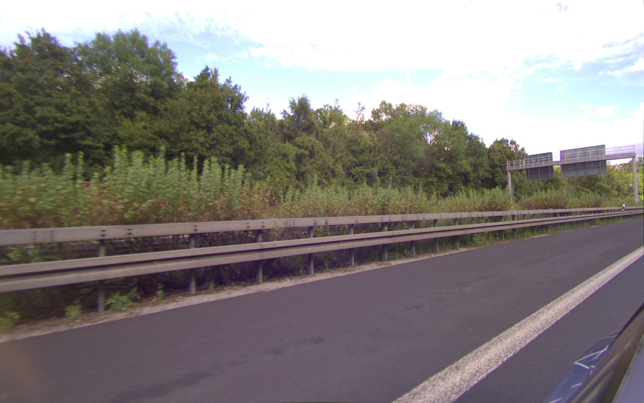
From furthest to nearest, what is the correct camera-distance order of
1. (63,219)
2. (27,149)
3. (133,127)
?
(133,127) → (27,149) → (63,219)

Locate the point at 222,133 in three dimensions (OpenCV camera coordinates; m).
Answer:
(-7.50, -4.90, 26.28)

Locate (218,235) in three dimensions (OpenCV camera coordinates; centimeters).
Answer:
(-206, 75, 691)

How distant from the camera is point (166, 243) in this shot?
653 centimetres

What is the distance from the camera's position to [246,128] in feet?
96.4

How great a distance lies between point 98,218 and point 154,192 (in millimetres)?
918

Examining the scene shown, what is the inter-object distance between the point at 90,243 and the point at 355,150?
36.3 meters

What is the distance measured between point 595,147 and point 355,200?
55.7m

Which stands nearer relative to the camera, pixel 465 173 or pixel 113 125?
pixel 113 125

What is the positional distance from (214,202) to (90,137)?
64.9ft

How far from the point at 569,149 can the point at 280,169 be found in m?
46.4

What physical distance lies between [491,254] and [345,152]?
30.6 meters

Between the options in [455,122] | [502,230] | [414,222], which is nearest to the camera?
[414,222]

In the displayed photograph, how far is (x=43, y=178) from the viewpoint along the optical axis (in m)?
5.24

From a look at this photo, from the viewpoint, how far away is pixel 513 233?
50.3ft

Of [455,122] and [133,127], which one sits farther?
[455,122]

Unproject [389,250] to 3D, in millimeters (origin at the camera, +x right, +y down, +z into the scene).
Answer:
(2060, 1449, 9575)

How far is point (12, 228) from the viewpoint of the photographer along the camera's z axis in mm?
4797

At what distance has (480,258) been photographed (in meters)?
8.56

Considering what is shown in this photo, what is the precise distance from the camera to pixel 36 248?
5155 millimetres

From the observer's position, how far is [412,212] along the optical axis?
10946 millimetres

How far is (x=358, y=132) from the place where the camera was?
129 feet

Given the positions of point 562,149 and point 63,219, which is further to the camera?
point 562,149
